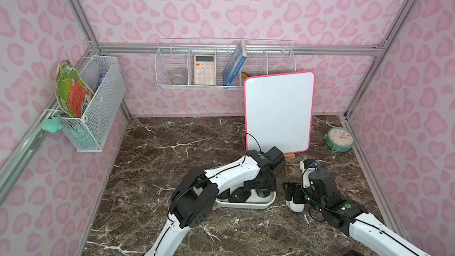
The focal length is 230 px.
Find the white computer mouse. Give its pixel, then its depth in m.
(297, 207), 0.898 m
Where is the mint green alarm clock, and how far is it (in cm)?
(338, 139), 109.0 cm
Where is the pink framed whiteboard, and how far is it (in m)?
(279, 111), 0.913 m
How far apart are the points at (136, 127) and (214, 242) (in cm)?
70.1
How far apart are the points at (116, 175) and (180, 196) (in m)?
0.564
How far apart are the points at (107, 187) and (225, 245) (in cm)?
54.9
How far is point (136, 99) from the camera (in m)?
1.195
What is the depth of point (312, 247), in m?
0.815
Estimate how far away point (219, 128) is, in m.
1.180
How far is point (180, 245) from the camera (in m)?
0.825
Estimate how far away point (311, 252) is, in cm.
80.7
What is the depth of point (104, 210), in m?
0.911
